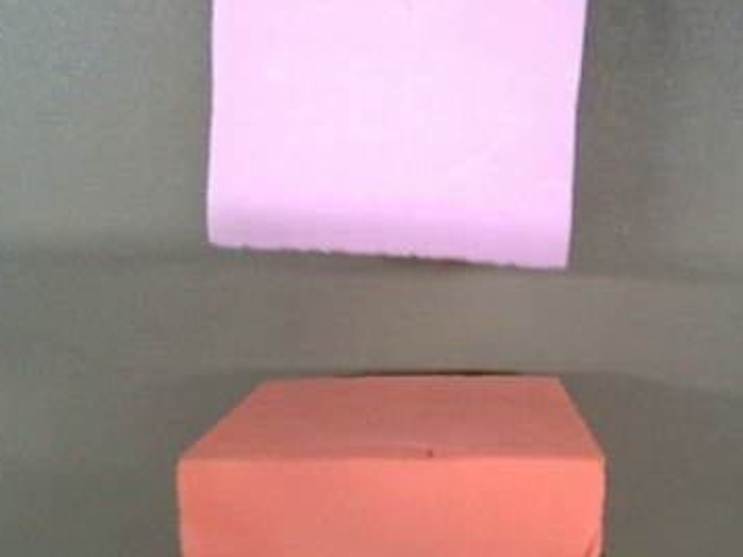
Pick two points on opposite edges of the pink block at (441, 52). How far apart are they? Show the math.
Actual size ≈ 6.2 cm
Opposite edges: (214, 41), (580, 60)
Size in the image = sqrt((580 - 214)^2 + (60 - 41)^2) = 366 px
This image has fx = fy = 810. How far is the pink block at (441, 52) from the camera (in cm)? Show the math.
Distance = focal length * actual size / size in the image = 810 * 6.2 / 366 = 13.7 cm
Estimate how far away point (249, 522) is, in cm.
11.6
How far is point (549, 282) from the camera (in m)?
0.186
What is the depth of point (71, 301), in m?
0.191
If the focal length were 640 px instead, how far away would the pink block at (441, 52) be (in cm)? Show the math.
Distance = focal length * actual size / size in the image = 640 * 6.2 / 366 = 10.8 cm
